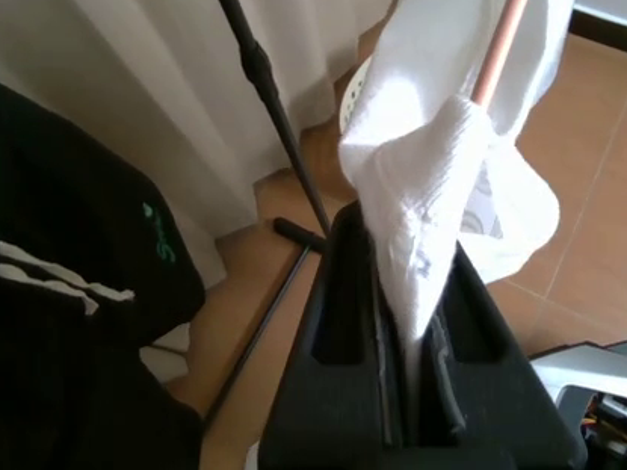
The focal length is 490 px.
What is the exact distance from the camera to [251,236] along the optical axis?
141.5 cm

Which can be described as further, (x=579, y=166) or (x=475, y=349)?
(x=579, y=166)

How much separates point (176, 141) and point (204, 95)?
4.02 inches

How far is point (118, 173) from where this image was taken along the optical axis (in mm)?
678

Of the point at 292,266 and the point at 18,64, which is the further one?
the point at 292,266

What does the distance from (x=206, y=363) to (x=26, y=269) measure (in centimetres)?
95.2

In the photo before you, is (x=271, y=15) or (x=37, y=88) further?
(x=271, y=15)

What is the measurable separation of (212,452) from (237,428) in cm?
8.3

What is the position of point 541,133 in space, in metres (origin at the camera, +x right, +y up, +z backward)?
(0.641, 0.286, -1.346)

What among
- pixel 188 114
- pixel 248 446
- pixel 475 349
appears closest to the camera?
pixel 475 349

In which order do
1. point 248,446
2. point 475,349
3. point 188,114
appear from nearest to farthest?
1. point 475,349
2. point 188,114
3. point 248,446

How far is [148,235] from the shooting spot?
2.245ft

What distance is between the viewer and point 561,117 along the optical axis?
1.350m

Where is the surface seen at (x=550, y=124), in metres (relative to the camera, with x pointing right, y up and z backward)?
(0.670, 0.313, -1.350)

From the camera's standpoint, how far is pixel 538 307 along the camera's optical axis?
1.193 metres

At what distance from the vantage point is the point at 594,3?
1301mm

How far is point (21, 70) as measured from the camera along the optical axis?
2.095 ft

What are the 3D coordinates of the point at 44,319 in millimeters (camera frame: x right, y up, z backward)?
(-214, -68, -408)

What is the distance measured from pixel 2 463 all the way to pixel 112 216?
0.315 meters

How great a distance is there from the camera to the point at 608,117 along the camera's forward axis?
131.8 cm

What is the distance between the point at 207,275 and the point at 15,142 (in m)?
0.823

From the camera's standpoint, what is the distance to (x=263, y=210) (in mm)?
1428

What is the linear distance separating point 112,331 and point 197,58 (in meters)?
0.544
